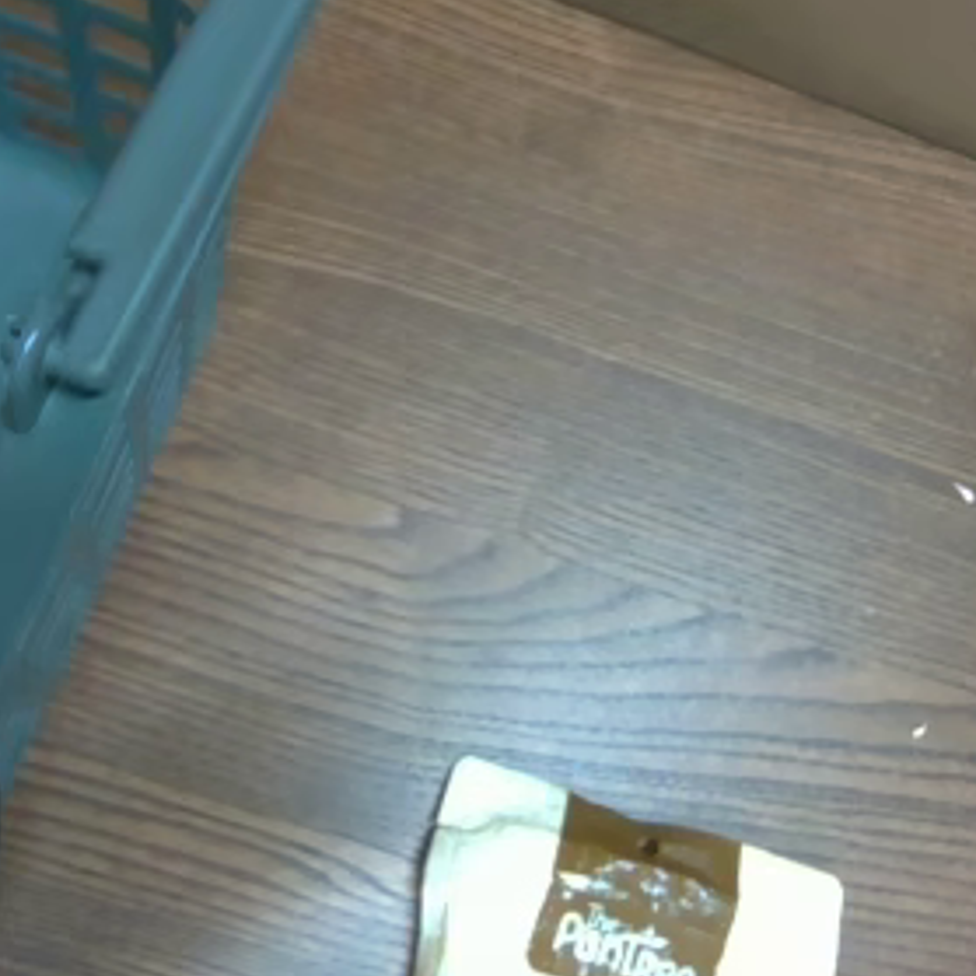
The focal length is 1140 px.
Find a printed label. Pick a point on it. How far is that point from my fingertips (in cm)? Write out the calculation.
Where the fingertips would meet: pixel (512, 790), depth ≈ 9.5 cm
Printed label: pixel (638, 907), depth ≈ 40.4 cm
Forward = object depth - fingertip depth = 40.4 - 9.5 = 30.9 cm
Right of the fingertips ≈ 4.2 cm
Down from the fingertips ≈ 15.2 cm
Total distance = sqrt(forward^2 + right^2 + down^2) = sqrt(30.9^2 + 4.2^2 + 15.2^2) = 34.7 cm
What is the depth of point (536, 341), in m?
0.484
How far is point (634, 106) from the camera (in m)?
0.529
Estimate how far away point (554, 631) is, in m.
0.448
